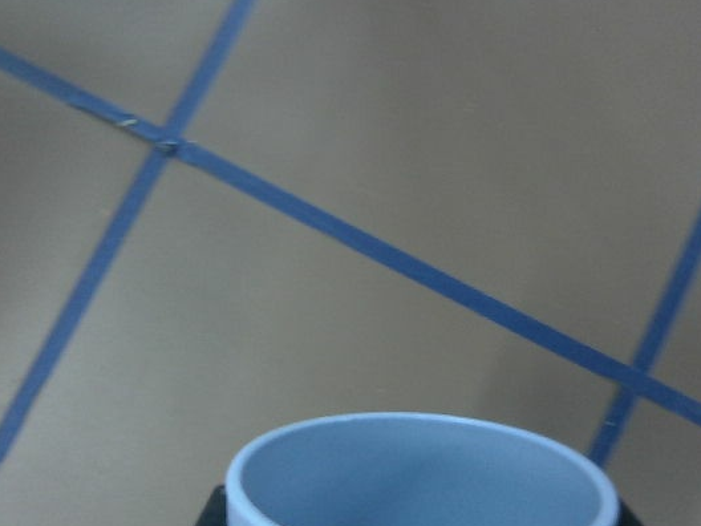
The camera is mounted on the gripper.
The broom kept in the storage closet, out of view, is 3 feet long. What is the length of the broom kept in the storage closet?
The broom is 3 feet long.
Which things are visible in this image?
A light blue rounded object, possibly a cup or bowl, and a greyish surface marked with dark blue lines are visible.
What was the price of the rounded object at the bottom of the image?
The image cannot show this.
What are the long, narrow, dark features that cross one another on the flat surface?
Blue lines, possibly tape.
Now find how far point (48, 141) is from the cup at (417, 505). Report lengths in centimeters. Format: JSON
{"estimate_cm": 24.2}
